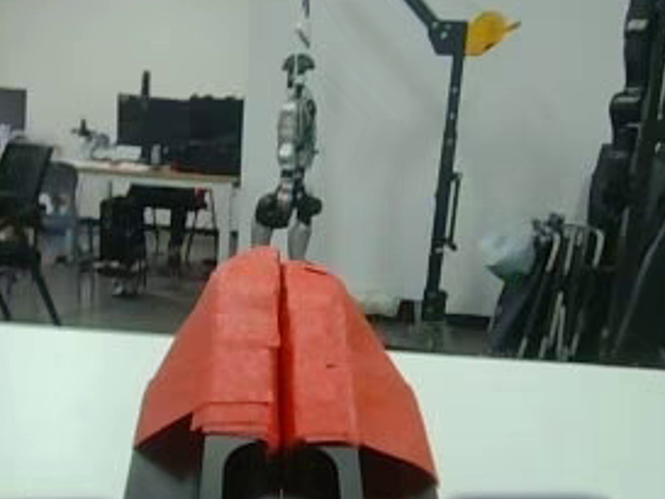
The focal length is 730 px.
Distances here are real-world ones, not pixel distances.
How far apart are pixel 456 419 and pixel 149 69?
394.3 centimetres

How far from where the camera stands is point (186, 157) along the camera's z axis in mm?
3427

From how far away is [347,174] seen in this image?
10.400ft

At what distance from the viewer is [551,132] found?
3058mm

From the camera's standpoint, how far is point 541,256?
2284mm

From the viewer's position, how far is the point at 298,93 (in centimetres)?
298.3

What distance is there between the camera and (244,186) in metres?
3.21

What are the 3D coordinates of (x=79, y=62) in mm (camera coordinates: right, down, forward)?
(-1434, -1056, 4216)

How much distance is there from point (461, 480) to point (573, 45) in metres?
2.89

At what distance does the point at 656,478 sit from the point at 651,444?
53 mm

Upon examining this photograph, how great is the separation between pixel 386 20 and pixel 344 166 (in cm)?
59.0

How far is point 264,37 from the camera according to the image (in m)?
3.15

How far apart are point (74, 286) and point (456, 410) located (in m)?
3.25

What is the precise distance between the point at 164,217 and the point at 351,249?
1.16 meters

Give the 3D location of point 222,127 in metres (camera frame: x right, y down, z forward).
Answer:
(-0.500, -0.549, 3.395)

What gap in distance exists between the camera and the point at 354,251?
3189 mm

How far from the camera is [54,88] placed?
4243 mm

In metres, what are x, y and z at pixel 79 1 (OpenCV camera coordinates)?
(-1.426, -1.388, 4.229)
